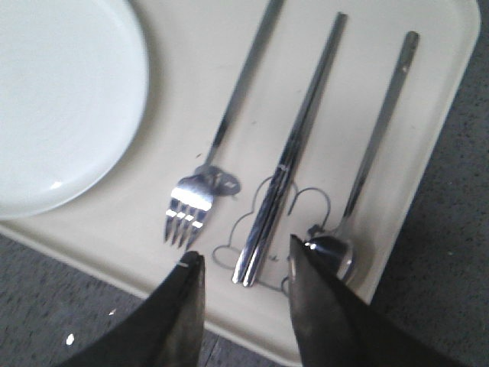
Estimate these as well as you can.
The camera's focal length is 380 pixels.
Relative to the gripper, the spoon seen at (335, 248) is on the right.
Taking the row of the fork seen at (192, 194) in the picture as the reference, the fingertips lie below it.
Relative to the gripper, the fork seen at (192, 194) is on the left.
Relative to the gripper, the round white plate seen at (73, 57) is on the left.
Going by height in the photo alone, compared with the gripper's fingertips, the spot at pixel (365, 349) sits lower.
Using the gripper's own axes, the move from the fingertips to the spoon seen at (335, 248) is 5.2 centimeters right, 5.1 centimeters down and 10.0 centimeters forward.
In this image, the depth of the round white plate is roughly 24.8 centimeters.
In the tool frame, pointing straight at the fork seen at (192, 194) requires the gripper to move down.
